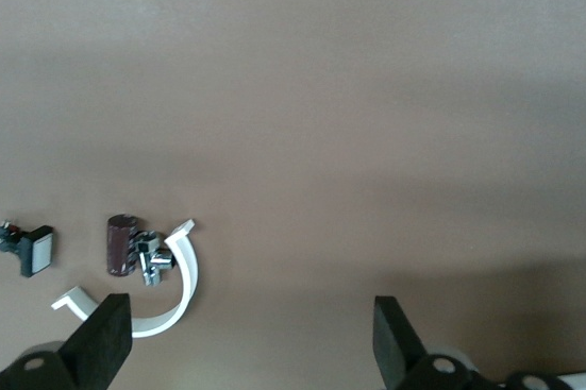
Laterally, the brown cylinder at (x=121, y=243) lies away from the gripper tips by 15.3 cm left.
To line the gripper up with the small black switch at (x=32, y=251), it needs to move 25.5 cm left.
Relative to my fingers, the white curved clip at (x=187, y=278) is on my left.
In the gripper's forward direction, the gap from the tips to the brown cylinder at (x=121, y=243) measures 26.2 cm.
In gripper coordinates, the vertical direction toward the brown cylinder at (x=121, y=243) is down.
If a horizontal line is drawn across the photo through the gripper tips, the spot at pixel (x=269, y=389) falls below it.
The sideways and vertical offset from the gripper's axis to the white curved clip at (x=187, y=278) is 8.5 cm left and 8.3 cm down.
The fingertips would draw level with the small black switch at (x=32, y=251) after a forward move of 27.3 cm.
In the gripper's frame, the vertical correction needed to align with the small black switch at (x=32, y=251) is 5.7 cm down.
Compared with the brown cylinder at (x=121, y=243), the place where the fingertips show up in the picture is lower.
